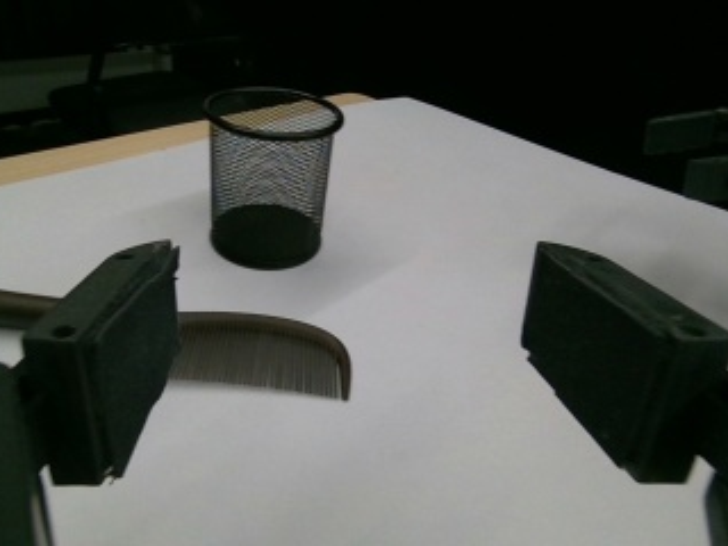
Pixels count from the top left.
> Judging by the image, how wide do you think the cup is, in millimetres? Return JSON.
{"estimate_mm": 73}
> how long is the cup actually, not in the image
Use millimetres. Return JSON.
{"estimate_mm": 129}
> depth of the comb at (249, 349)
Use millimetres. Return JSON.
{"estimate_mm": 273}
